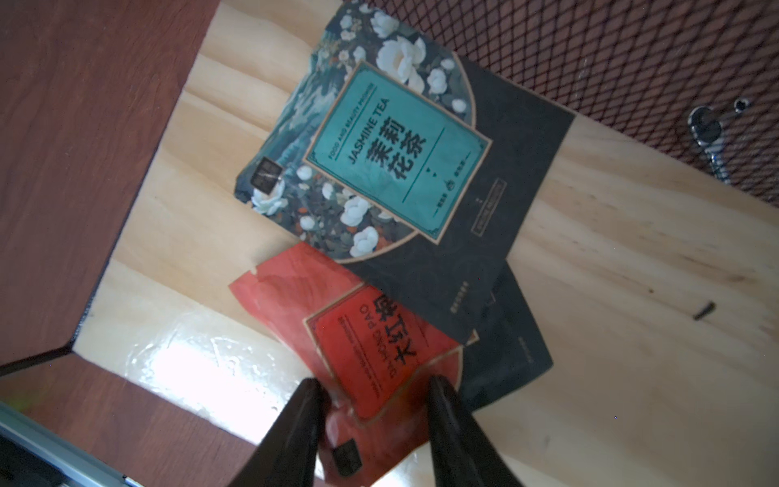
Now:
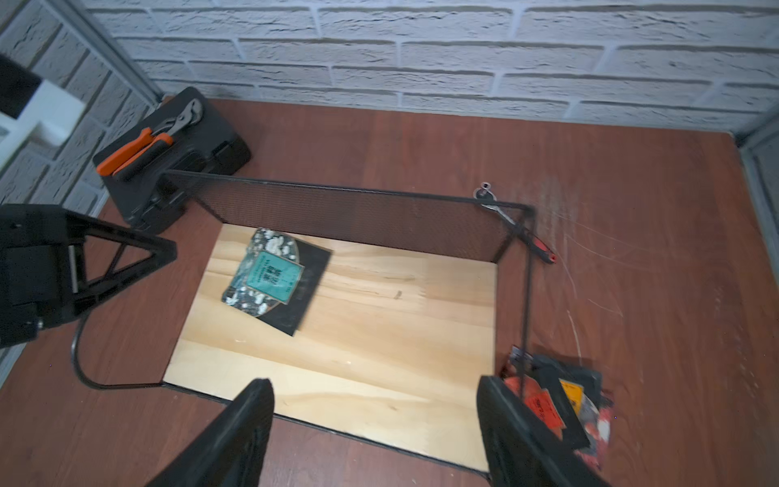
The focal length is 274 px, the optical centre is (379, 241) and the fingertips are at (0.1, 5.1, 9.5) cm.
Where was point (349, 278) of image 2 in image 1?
[586, 229]
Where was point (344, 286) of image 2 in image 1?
[567, 246]
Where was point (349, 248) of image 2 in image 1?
[599, 147]
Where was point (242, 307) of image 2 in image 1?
[300, 227]
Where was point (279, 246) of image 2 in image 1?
[418, 65]
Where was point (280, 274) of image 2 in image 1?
[419, 149]
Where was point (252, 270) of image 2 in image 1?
[334, 121]
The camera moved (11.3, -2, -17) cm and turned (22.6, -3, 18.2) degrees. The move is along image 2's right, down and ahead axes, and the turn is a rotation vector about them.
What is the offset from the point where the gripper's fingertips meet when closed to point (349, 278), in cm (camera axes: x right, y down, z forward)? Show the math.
Same point in image 1: (586, 229)
Lens distortion: small
Without the rotation = (586, 229) rotated by (-22.6, 3, -18.2) degrees = (615, 268)
Parallax in x = 615 - 349 = 266 px
Pixels from centre = 615 - 379 = 236 px
Depth = (focal length · move right - pixels from centre · move ahead) / parallax = (274 · 11.3 - 236 · (-17)) / 266 = (3096.2 - (-4012)) / 266 = 7108.2 / 266 = 26.7 cm
Right of the camera ≈ -3.0 cm
Down from the camera ≈ 3.4 cm
From the fingertips = (right, down, depth) - fingertips = (-3.0, 3.4, 26.7) - (0.1, 5.1, 9.5) = (-3.1, -1.7, 17.2) cm
If I closed now, would that point be between the fingertips? no
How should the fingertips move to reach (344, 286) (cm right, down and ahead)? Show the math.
Same point in image 1: (567, 246)
Lens distortion: small
Without the rotation = (567, 246) rotated by (-22.6, 3, -18.2) degrees = (607, 291)
Parallax in x = 607 - 344 = 263 px
Pixels from centre = 607 - 379 = 228 px
Depth = (focal length · move right - pixels from centre · move ahead) / parallax = (274 · 11.3 - 228 · (-17)) / 263 = (3096.2 - (-3876)) / 263 = 6972.2 / 263 = 26.5 cm
Right of the camera ≈ -3.4 cm
Down from the camera ≈ 4.1 cm
From the fingertips = (right, down, depth) - fingertips = (-3.4, 4.1, 26.5) - (0.1, 5.1, 9.5) = (-3.5, -1.0, 17.0) cm
If I closed now, would that point be between the fingertips? no
